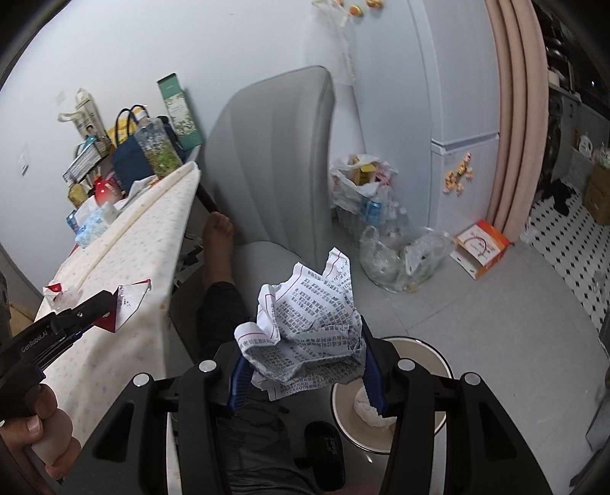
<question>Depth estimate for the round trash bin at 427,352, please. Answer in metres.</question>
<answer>0.404 meters</answer>
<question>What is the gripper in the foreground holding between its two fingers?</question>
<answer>A crumpled sheet of printed paper</answer>
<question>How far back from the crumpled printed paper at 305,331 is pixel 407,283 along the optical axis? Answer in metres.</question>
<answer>0.819 meters</answer>
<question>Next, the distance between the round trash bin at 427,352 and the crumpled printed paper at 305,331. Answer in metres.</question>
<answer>0.426 meters</answer>
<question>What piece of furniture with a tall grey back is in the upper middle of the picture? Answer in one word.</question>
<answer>Chair</answer>
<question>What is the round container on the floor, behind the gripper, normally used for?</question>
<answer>Holding trash</answer>
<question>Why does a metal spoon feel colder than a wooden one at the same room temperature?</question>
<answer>Metal conducts heat away from your hand faster than wood does.</answer>
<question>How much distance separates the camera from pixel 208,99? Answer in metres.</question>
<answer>0.759 meters</answer>
